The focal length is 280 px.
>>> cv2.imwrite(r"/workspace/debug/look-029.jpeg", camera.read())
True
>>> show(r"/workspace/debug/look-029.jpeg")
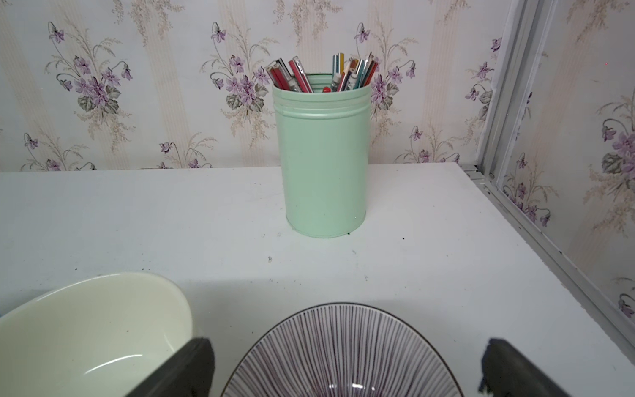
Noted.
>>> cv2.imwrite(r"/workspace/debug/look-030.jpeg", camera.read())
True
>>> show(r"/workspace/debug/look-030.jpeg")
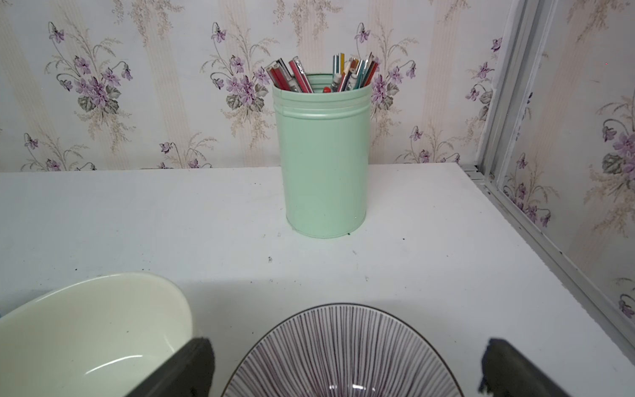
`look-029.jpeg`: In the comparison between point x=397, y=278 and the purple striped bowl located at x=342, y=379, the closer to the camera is the purple striped bowl located at x=342, y=379.
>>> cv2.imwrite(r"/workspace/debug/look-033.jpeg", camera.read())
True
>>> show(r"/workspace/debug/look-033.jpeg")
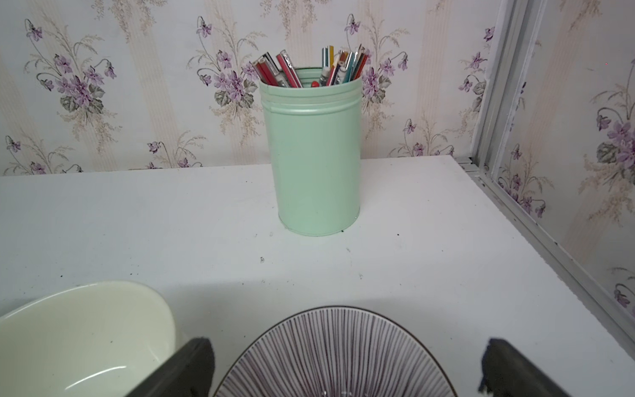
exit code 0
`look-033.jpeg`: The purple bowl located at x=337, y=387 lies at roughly 169mm from the camera.
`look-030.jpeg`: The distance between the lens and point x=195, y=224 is 373mm.
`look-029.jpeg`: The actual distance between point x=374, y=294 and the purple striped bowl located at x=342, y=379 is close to 103mm.
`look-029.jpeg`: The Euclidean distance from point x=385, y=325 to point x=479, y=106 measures 452mm.
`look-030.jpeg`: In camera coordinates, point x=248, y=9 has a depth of 420mm.
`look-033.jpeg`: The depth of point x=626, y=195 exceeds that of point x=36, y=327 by 111mm.
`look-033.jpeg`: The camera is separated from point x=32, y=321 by 165mm.
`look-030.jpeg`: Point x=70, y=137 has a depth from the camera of 518mm.
